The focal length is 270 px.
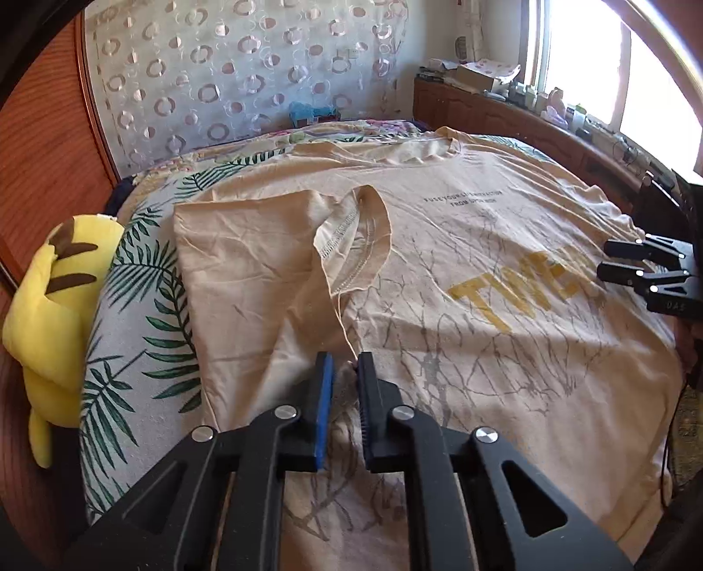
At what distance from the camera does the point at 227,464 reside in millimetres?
62

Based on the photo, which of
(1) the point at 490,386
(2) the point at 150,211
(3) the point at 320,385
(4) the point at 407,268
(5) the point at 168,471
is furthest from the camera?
(2) the point at 150,211

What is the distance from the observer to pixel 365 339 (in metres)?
0.132

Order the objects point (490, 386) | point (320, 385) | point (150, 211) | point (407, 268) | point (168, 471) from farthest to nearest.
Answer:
point (150, 211) → point (407, 268) → point (490, 386) → point (320, 385) → point (168, 471)

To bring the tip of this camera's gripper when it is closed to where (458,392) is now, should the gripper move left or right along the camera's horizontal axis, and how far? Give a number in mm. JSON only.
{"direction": "right", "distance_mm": 54}

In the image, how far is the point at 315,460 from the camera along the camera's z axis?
6.4 centimetres

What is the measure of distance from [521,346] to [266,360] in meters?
0.135

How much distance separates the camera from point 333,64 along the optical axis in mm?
1352

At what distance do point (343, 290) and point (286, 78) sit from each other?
1.905 meters

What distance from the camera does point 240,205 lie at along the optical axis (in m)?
0.209

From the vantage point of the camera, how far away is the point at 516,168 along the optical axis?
0.285 m

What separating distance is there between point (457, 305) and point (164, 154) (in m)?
2.049

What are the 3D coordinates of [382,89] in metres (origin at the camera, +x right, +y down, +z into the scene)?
(0.275, -1.522, 1.577)

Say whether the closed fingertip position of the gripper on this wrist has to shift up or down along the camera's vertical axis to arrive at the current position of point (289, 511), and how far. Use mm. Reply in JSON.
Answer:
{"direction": "down", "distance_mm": 50}

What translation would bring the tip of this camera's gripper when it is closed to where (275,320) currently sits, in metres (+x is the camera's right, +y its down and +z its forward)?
(-0.036, -0.022, 0.008)

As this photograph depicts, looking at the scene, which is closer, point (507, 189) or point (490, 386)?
point (490, 386)

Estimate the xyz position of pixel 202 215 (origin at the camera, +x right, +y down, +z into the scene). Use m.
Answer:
(-0.122, -0.069, 0.205)

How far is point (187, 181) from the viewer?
0.276m

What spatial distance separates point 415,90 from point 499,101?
804 mm

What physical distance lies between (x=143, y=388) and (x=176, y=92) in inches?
76.02

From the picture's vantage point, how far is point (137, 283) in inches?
6.60

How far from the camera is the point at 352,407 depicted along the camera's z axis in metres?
0.109

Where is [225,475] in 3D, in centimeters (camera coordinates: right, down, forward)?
(-3.5, 5.2, 6.1)

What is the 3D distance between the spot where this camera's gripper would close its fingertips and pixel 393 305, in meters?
0.044

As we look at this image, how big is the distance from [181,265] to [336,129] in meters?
1.156

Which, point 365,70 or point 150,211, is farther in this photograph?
point 365,70

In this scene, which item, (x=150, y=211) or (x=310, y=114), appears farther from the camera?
(x=310, y=114)
